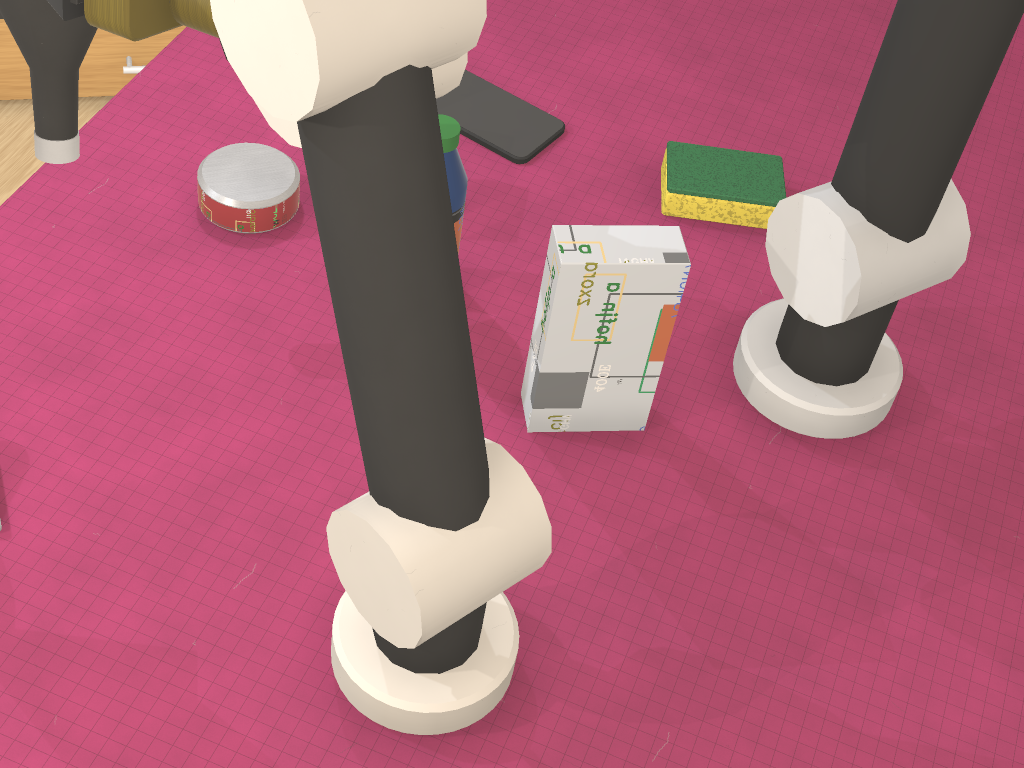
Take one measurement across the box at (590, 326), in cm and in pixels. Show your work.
Physical size ≈ 9.8 cm
Opposite edges: (535, 316), (668, 341)
Size in pixels = sqrt((668 - 535)^2 + (341 - 316)^2) = 135 px
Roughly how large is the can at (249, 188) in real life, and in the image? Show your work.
Physical size ≈ 8.3 cm
Opposite edges: (198, 188), (299, 188)
Size in pixels = 299 - 198 = 101 px
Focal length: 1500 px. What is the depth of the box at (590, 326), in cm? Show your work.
Distance = focal length * physical size / size in pixels = 1500 * 9.8 / 135 = 108.9 cm
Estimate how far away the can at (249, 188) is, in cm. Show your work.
Distance = focal length * physical size / size in pixels = 1500 * 8.3 / 101 = 123.3 cm
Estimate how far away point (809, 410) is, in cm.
115.1
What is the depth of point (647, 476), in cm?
112.7
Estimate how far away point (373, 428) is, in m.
0.829
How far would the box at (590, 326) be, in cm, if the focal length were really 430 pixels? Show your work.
Distance = focal length * physical size / size in pixels = 430 * 9.8 / 135 = 31.2 cm
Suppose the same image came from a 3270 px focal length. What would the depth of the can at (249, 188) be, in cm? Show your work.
Distance = focal length * physical size / size in pixels = 3270 * 8.3 / 101 = 268.7 cm
